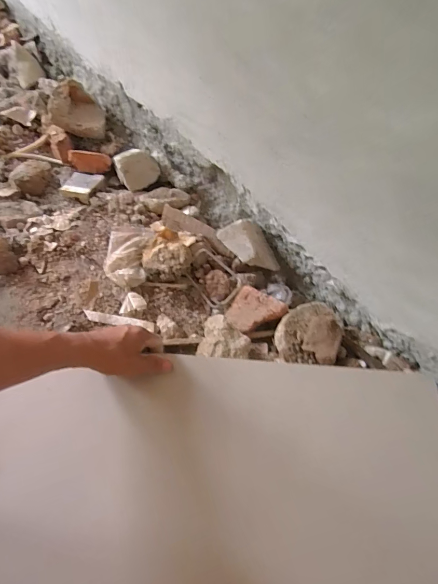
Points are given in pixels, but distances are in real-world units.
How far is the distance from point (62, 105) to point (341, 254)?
684 millimetres

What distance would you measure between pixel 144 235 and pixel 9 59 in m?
0.71

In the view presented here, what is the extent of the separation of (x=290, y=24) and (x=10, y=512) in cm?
63.0

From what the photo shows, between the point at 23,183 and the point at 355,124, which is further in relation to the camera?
the point at 23,183

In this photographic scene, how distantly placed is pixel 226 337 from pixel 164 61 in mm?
487

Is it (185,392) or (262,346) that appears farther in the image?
(262,346)

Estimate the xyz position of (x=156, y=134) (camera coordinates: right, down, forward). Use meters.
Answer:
(-0.132, -0.335, 0.740)

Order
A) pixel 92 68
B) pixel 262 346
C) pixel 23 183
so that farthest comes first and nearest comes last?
pixel 92 68 → pixel 23 183 → pixel 262 346

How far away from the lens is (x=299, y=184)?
0.51m

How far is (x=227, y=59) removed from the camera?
48.9 cm

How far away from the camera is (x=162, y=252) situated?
0.61 meters

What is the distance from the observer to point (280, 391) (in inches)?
18.92

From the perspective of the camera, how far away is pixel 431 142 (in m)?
0.34

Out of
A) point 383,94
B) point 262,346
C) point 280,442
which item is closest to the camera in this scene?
point 383,94

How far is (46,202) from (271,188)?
17.81 inches

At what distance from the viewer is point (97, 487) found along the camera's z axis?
1.393 ft

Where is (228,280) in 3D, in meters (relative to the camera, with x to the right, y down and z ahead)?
(0.016, -0.020, 0.612)

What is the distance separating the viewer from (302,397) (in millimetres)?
476

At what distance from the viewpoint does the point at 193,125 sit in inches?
24.70

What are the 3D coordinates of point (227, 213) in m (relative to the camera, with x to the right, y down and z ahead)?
(0.017, -0.154, 0.692)

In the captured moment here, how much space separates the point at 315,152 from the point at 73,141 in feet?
1.97

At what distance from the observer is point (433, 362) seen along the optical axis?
1.632 ft

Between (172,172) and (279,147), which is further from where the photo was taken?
(172,172)
